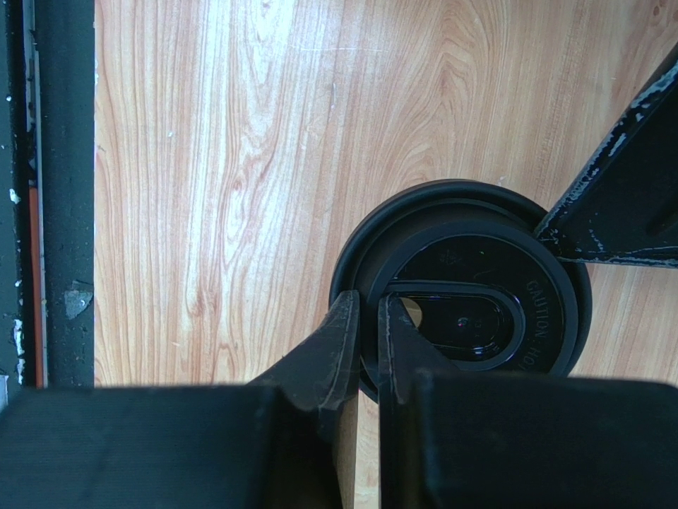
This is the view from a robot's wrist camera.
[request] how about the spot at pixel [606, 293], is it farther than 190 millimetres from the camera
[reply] yes
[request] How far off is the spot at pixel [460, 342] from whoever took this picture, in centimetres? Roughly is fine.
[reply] The camera is 15 centimetres from the spot at pixel [460, 342].
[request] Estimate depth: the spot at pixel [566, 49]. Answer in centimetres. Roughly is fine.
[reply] 22 centimetres.
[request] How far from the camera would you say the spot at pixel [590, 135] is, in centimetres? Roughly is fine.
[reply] Depth: 23 centimetres.
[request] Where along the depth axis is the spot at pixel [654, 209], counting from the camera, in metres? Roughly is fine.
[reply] I'd say 0.11 metres.
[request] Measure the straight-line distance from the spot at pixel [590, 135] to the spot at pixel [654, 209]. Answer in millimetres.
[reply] ~135 millimetres
